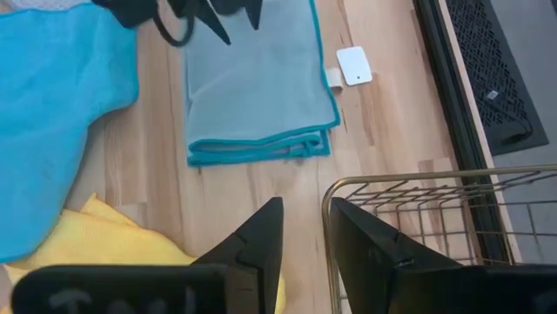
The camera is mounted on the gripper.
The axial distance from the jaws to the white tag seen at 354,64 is 27.4 centimeters.
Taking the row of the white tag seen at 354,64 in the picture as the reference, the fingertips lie below it.
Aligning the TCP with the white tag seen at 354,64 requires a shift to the right.
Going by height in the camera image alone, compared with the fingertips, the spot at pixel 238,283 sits lower.
